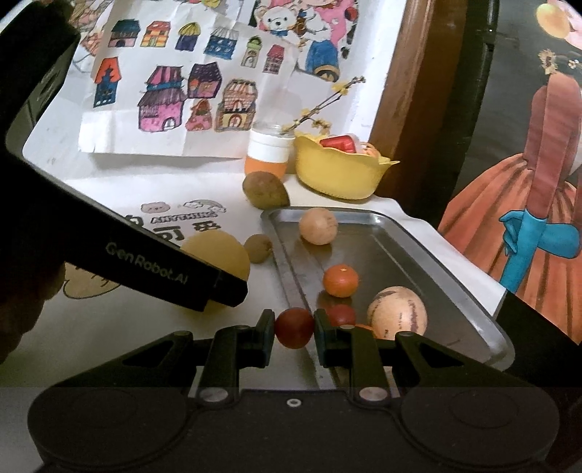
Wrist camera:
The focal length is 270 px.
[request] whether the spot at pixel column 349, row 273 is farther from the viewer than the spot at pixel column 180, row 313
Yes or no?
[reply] yes
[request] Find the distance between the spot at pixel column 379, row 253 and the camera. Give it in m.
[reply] I'd estimate 0.338m.
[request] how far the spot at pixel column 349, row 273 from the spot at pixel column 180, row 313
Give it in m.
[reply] Roughly 0.148m.
